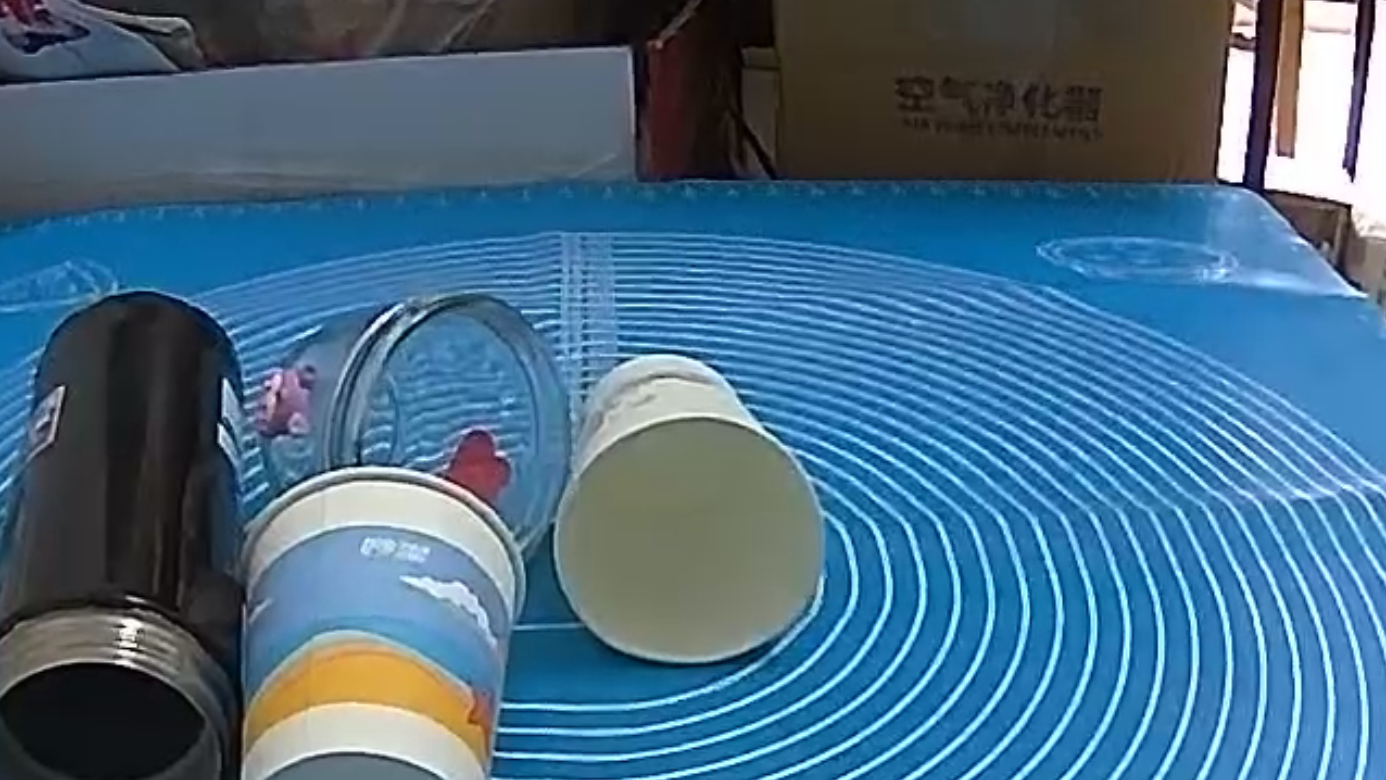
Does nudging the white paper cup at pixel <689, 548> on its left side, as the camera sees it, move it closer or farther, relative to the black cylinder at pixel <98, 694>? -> farther
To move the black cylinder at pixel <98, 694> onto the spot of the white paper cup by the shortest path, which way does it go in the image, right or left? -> right
